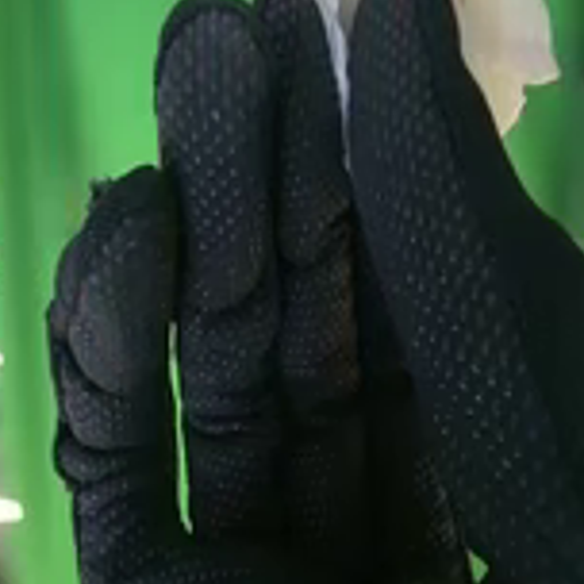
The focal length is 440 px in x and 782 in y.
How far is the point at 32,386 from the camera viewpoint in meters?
1.132

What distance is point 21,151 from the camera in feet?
3.525

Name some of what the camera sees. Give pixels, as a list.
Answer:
- white flower (505, 32)

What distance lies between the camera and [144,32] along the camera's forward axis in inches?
43.67

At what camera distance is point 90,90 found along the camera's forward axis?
1102 millimetres

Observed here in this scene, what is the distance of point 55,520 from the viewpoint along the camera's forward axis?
1.187 meters

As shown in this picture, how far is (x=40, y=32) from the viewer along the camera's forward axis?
1065mm

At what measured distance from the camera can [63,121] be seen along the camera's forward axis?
109.4 cm
